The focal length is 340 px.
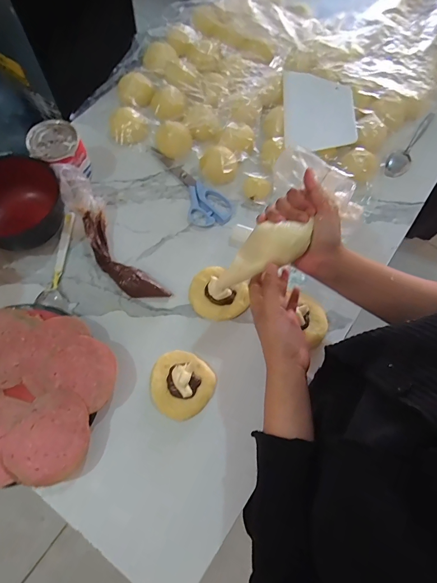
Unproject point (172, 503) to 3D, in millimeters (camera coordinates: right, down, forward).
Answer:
(-57, 264, 428)

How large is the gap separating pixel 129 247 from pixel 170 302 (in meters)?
0.114

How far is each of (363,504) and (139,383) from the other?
0.324 metres

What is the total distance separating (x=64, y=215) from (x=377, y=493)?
0.525 m

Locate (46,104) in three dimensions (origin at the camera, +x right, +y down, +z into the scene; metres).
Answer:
(-0.705, -0.765, 1.404)

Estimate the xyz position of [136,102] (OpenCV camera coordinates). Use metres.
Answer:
(-0.145, -0.335, 0.610)

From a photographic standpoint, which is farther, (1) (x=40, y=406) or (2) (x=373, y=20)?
(2) (x=373, y=20)

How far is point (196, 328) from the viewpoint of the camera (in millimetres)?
493

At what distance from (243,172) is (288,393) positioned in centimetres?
38.0

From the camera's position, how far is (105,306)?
50.1 centimetres

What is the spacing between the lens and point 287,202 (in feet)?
1.233

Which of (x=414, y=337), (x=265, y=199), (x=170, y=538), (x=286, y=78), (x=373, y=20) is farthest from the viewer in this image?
(x=373, y=20)

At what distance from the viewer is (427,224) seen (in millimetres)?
1467

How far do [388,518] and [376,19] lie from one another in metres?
0.900

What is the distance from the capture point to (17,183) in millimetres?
512

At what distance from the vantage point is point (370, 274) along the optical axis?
1.221 ft

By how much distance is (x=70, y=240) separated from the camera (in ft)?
1.756

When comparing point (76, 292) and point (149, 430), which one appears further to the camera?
point (76, 292)

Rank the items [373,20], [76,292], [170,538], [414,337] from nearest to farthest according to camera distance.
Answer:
[414,337]
[170,538]
[76,292]
[373,20]

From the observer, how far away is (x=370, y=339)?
311mm

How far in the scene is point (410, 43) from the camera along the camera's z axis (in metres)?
0.694

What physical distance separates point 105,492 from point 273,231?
0.371 meters
